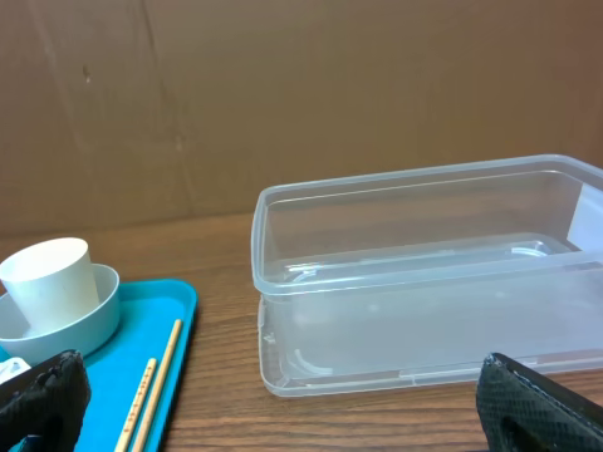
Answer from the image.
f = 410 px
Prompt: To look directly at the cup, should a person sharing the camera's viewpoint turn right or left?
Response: Left

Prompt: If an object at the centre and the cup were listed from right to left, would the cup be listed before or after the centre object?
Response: After

